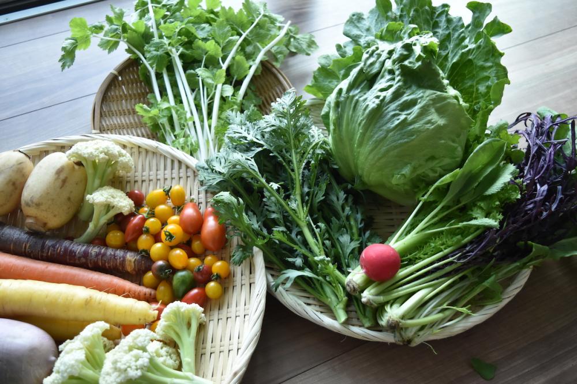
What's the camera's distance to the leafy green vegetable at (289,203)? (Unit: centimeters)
61 cm
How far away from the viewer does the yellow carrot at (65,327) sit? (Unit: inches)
23 in
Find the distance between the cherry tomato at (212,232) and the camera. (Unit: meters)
0.61 m
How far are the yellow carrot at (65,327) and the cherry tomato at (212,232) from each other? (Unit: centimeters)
16 cm
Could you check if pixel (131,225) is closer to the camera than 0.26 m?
No
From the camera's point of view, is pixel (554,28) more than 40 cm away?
Yes
